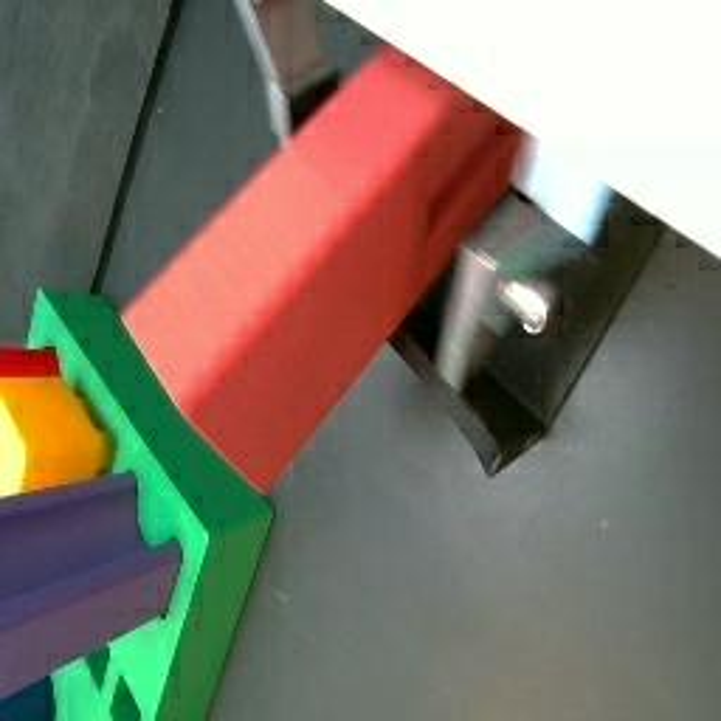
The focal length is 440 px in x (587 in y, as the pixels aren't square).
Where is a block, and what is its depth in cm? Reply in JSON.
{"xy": [277, 305], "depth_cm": 10.1}
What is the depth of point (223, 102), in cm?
29.6
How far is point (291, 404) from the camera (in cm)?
12.3
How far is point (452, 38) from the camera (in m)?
0.08
